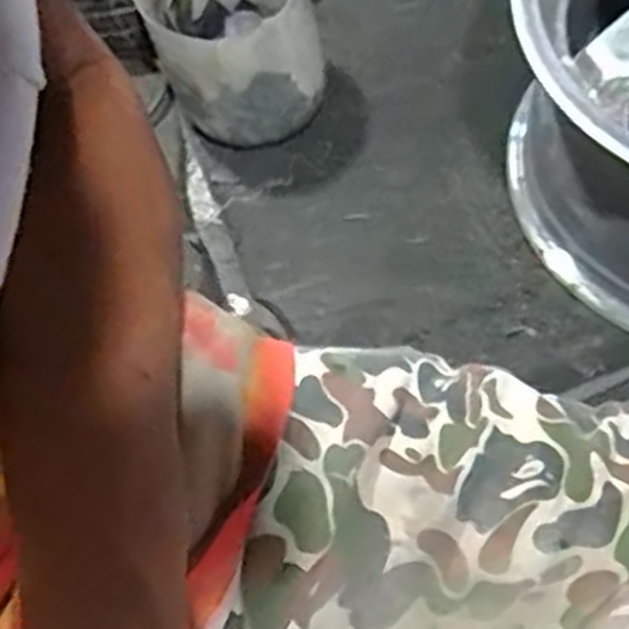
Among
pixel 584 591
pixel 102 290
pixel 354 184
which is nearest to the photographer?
pixel 102 290

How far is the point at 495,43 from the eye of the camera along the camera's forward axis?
918 mm

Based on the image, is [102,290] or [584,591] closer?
[102,290]

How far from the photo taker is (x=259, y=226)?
0.862 meters

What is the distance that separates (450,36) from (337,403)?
2.190 feet

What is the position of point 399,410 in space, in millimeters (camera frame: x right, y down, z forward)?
(41, 46, 398)

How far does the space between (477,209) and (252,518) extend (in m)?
0.514

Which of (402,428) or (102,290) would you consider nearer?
(102,290)

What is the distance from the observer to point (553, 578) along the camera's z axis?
0.369 m

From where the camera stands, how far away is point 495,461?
38.6 centimetres

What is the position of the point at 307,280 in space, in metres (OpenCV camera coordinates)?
(-0.004, -0.030, 0.813)

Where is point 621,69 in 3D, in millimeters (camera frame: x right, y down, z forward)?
(227, -180, 614)

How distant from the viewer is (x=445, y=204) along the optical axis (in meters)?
0.821

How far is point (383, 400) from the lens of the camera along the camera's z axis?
400 millimetres

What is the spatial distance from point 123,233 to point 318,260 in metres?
0.512

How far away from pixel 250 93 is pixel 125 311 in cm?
54.6

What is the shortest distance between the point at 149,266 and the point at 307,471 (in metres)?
0.121

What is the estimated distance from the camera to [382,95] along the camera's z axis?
3.015ft

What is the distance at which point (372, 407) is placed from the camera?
0.399 meters

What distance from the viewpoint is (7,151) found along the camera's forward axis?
0.243 m

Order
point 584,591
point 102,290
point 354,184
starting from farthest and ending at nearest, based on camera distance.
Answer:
point 354,184
point 584,591
point 102,290

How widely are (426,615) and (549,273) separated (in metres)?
0.451

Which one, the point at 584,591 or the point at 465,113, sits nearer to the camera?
the point at 584,591
